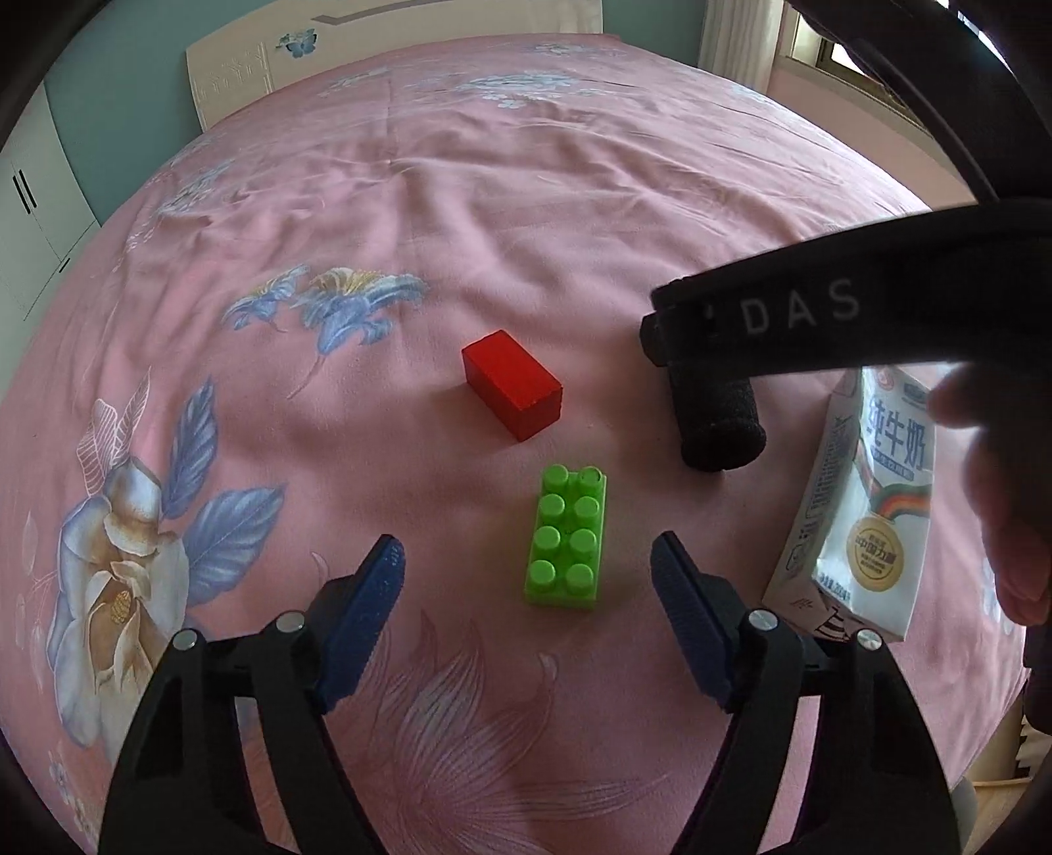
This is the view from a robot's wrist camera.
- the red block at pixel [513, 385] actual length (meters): 0.045
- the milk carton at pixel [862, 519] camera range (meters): 0.099
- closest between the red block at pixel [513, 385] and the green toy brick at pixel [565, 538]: green toy brick
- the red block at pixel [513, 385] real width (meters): 0.026
